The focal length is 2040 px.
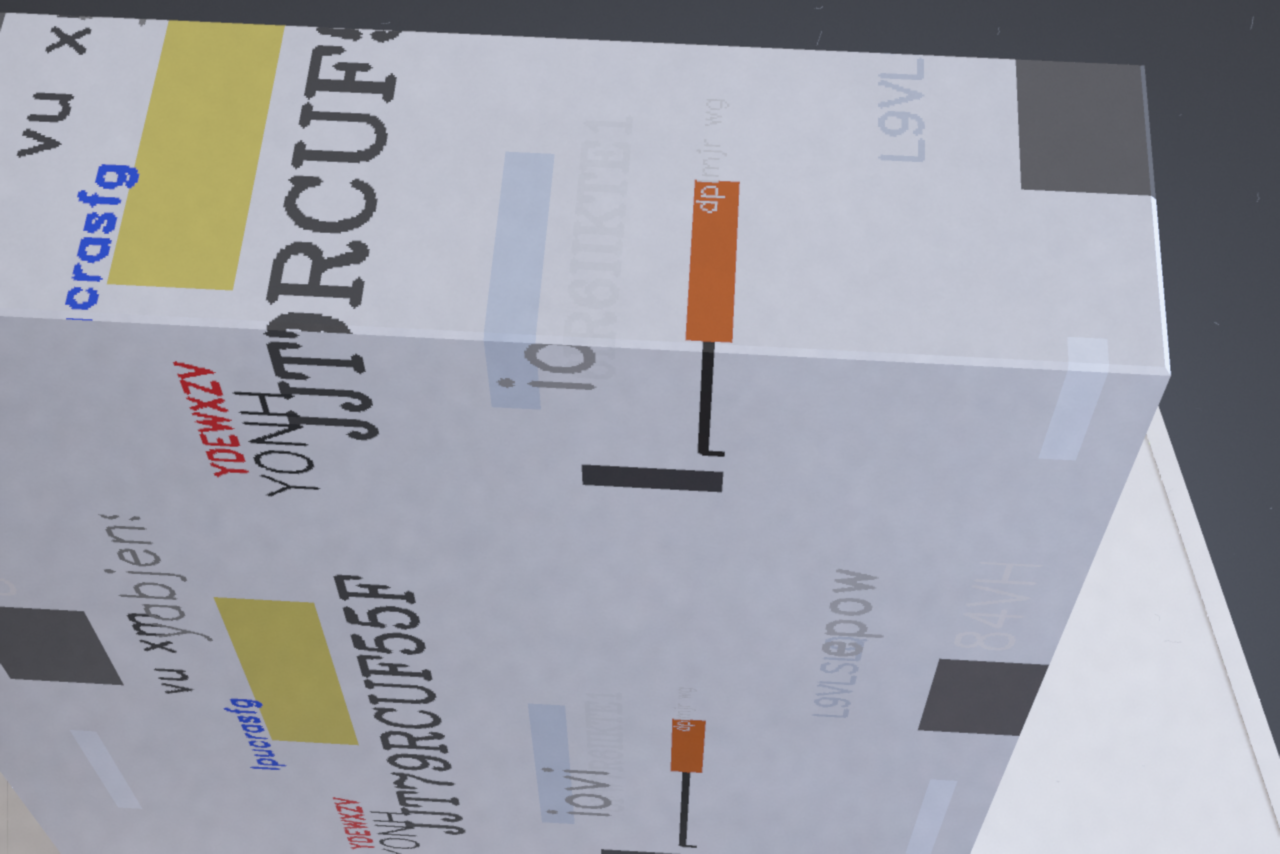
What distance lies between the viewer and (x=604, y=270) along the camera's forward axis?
27.3 centimetres

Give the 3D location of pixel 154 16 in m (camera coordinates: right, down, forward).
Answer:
(-0.277, -0.234, 1.165)

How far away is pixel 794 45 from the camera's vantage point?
1153 mm

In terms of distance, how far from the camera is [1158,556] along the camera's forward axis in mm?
579

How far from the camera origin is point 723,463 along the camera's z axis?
0.957ft

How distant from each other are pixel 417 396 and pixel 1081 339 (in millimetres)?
90

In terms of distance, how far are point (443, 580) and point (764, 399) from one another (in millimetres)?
78

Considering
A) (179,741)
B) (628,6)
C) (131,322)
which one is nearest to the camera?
(131,322)

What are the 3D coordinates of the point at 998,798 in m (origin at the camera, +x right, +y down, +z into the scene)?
(0.095, 0.099, 0.542)

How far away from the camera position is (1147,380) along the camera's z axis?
0.266 meters

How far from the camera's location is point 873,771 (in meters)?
0.390

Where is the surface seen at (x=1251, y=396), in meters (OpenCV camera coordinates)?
(0.310, -0.015, 1.035)

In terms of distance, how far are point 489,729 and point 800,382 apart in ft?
0.450

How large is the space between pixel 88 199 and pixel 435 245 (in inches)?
1.90

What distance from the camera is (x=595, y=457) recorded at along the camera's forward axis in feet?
0.960

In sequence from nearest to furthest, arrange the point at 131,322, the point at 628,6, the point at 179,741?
the point at 131,322
the point at 179,741
the point at 628,6

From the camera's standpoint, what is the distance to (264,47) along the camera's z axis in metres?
0.292

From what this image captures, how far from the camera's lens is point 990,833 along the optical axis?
537 millimetres

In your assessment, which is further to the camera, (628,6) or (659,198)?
(628,6)

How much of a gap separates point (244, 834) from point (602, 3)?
80.0 cm
